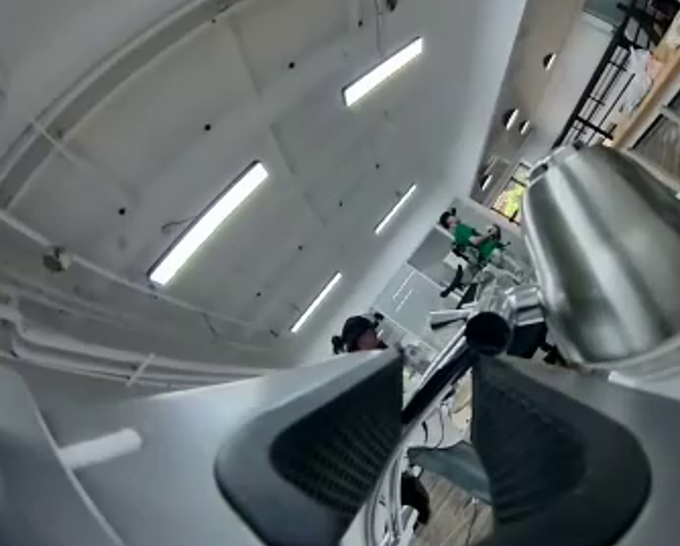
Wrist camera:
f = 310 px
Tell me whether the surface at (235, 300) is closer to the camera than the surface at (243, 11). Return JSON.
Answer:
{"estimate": false}
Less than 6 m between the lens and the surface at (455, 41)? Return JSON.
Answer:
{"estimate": true}
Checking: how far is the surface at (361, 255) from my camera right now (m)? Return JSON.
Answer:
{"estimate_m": 5.86}
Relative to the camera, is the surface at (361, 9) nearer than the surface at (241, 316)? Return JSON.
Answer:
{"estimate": true}
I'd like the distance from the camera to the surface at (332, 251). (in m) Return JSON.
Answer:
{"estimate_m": 6.07}
